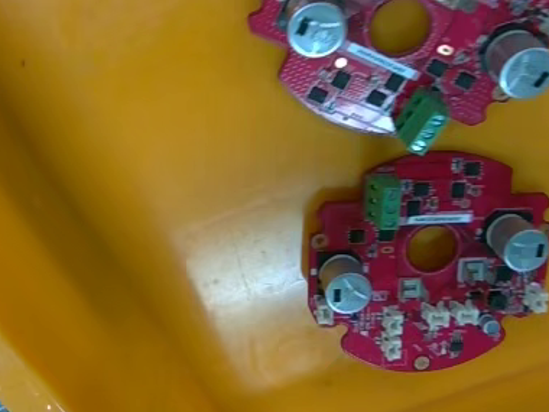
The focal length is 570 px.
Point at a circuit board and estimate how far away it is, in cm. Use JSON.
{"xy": [367, 253], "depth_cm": 20.8}
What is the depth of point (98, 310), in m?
0.196
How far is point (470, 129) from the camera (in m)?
0.195
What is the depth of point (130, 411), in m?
0.192
